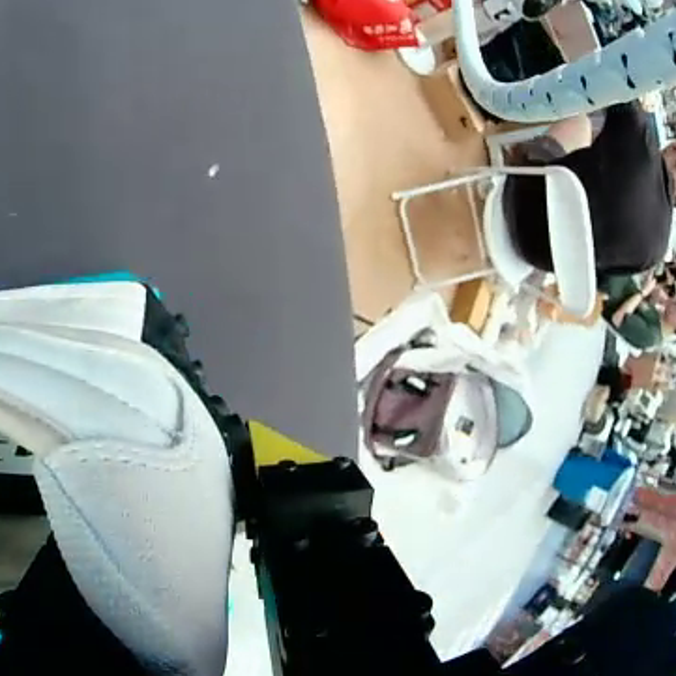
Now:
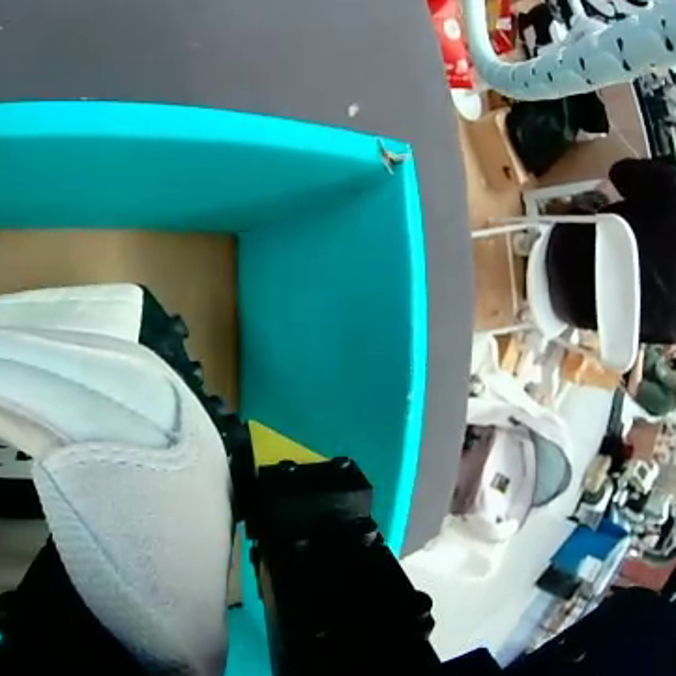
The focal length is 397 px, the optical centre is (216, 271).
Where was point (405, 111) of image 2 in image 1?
[267, 154]
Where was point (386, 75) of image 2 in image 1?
[249, 126]
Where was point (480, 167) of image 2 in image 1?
[437, 120]
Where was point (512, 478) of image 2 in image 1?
[476, 421]
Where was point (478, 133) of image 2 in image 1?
[432, 88]
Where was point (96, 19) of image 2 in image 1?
[11, 149]
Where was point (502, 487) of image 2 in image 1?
[467, 430]
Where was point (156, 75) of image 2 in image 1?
[59, 186]
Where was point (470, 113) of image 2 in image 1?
[423, 67]
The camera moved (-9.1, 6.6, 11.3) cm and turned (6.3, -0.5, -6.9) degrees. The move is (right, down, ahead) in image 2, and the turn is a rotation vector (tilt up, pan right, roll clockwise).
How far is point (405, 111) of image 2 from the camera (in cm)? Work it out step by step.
In image 1: (267, 154)
Lens distortion: too large to triangulate
Depth by eye ≈ 28.6 cm
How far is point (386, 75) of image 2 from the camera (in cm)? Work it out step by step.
In image 1: (249, 126)
Lens distortion: too large to triangulate
Depth by eye ≈ 28.1 cm
